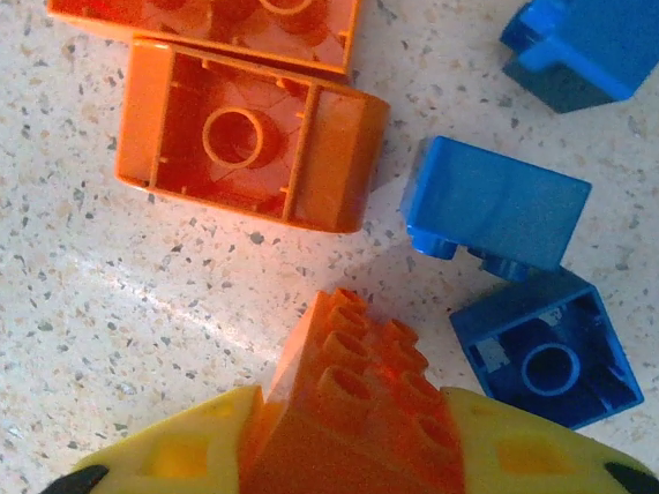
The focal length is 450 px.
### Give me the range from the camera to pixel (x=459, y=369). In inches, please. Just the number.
5.0

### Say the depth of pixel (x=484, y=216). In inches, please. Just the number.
3.4

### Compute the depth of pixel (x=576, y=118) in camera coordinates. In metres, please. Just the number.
0.110

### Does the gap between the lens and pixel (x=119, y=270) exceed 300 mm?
No

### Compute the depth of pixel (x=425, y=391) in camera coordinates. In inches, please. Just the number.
3.2

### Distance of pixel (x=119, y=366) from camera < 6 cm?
No

